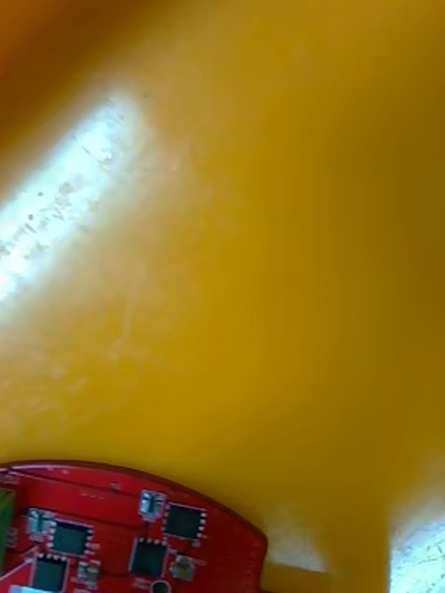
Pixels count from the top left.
Prompt: What's the camera depth reading for the spot at (175, 33) in mm? A rough figure will do. Return JSON.
Response: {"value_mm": 87}

Prompt: What's the depth to the spot at (129, 145) in mm? A rough figure will do. Return JSON.
Response: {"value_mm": 90}

Prompt: Guess how far the spot at (237, 410) is from the lens. Measure in mm. A rough figure will do. Return JSON.
Response: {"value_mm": 97}

Prompt: How long would a straight line from the spot at (359, 578) to the spot at (328, 337) be in mm? A rough figure will do. Return JSON.
Response: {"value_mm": 46}

Prompt: In this picture, how far from the camera is the spot at (359, 578) in mm? A rough figure will do. Return JSON.
Response: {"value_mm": 103}

